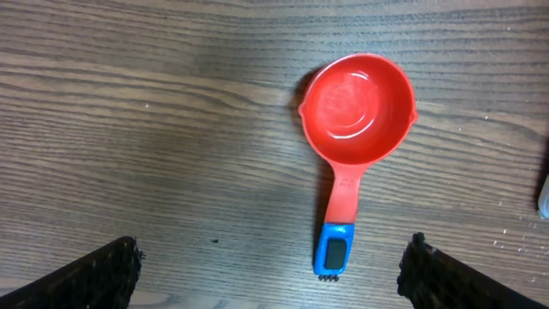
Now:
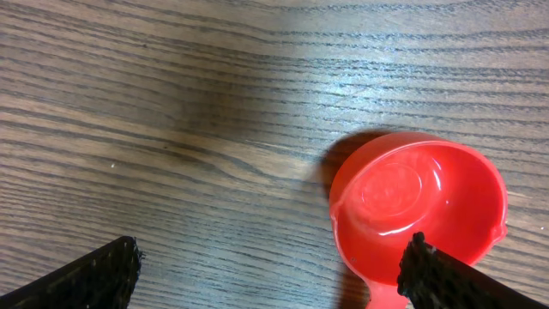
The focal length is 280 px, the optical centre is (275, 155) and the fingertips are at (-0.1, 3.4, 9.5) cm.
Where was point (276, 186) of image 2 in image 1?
[264, 111]
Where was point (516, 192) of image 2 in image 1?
[437, 103]
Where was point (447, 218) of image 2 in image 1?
[385, 120]
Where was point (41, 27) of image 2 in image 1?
[94, 11]
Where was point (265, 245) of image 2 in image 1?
[260, 158]
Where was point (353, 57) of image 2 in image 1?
[310, 14]
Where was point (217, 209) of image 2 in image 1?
[223, 132]
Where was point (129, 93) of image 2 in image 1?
[156, 52]
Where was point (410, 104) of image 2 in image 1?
[353, 44]
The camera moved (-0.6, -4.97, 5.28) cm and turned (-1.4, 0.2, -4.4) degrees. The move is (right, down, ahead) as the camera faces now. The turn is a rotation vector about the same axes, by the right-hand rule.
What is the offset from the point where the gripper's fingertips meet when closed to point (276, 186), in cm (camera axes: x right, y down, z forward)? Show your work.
In image 1: (264, 111)
Lens distortion: small
Corrected for the turn = (264, 111) rotated by (1.4, -0.2, 4.4) degrees = (267, 103)
Disparity in y = 103 - 186 = -83 px
Pixels from centre = 103 - 155 = -52 px
Depth = (focal length · move down - pixels from centre · move ahead) / disparity = (280 · (-4.97) - (-52) · 5.28) / (-83) = (-1391.6 - (-274.56)) / (-83) = -1117.04 / (-83) = 13.5 cm
Right of the camera = (x - centre x) · depth / focal length = (276 - 275) · 13.5 / 280 = 0.0 cm
Down from the camera = (y - centre y) · depth / focal length = (186 - 155) · 13.5 / 280 = 1.5 cm
Offset = (right, down, depth) - fingertips = (0.0, 1.5, 13.5) - (-0.1, 3.4, 9.5) = (0.1, -1.9, 4.0) cm
Would the fingertips close on that exact spot? no
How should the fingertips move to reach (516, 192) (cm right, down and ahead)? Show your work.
In image 1: (437, 103)
Lens distortion: small
Corrected for the turn = (437, 103) rotated by (1.4, -0.2, 4.4) degrees = (440, 109)
Disparity in y = 109 - 192 = -83 px
Pixels from centre = 109 - 155 = -46 px
Depth = (focal length · move down - pixels from centre · move ahead) / disparity = (280 · (-4.97) - (-46) · 5.28) / (-83) = (-1391.6 - (-242.88)) / (-83) = -1148.72 / (-83) = 13.8 cm
Right of the camera ≈ 12.1 cm
Down from the camera ≈ 1.9 cm
Offset = (right, down, depth) - fingertips = (12.1, 1.9, 13.8) - (-0.1, 3.4, 9.5) = (12.2, -1.5, 4.3) cm
Would the fingertips close on that exact spot? no
